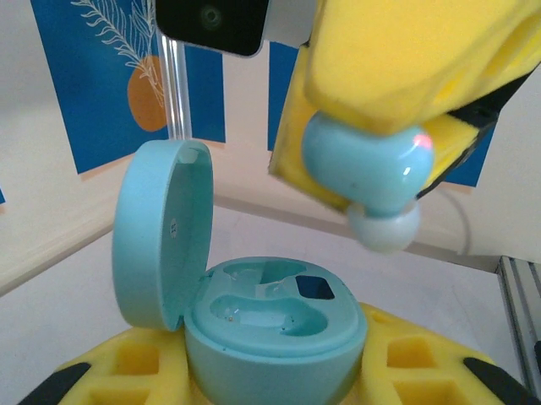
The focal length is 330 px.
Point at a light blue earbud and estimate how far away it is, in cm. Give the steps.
Pixel: (380, 172)
Endpoints: (311, 176), (419, 192)
Size in pixels = √((419 - 311)² + (192 - 176)²) = 109 px
True size ≈ 1.7 cm
Depth = focal length × true size / size in pixels = 330 × 1.7 / 109 = 5.1 cm
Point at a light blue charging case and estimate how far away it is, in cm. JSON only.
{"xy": [279, 359], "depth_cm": 5.6}
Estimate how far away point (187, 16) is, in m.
0.122
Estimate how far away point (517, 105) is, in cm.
51.9
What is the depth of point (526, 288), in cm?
54.0
